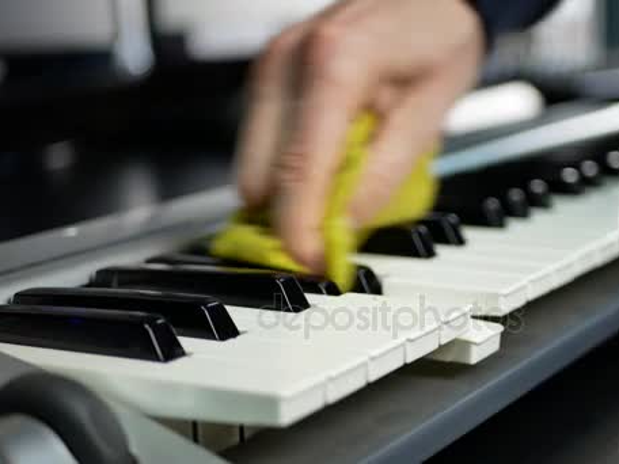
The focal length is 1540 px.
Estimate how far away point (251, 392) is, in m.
0.41
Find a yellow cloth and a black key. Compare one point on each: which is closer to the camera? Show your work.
Yellow cloth: at (335, 220), depth ≈ 56.1 cm
Black key: at (144, 301), depth ≈ 48.7 cm
Compare the depths: 48.7 < 56.1
Closer: black key
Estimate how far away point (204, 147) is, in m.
0.80
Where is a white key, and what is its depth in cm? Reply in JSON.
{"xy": [296, 354], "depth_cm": 43.8}
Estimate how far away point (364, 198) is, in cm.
60.1
